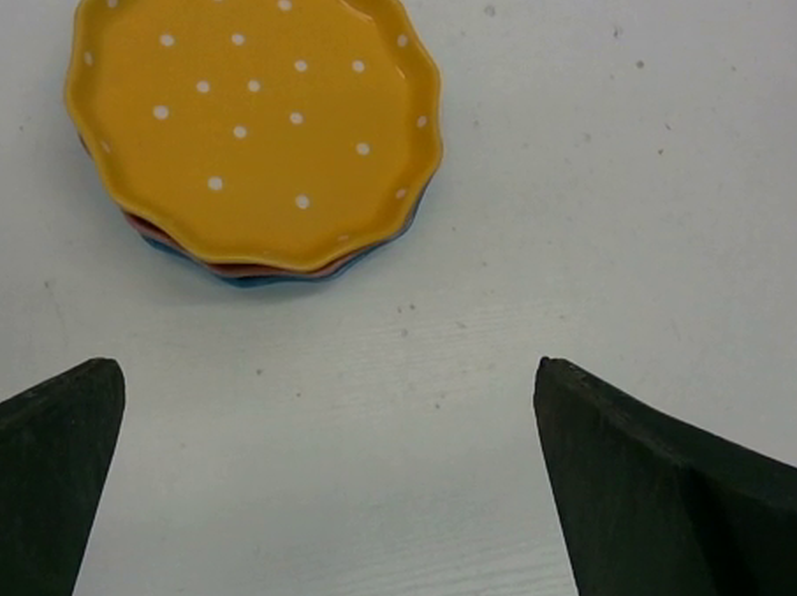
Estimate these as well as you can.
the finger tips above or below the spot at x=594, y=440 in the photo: Above
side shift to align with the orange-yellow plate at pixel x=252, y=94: Left: 4.6 centimetres
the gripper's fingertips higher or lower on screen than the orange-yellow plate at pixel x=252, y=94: Lower
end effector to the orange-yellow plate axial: 22.6 centimetres
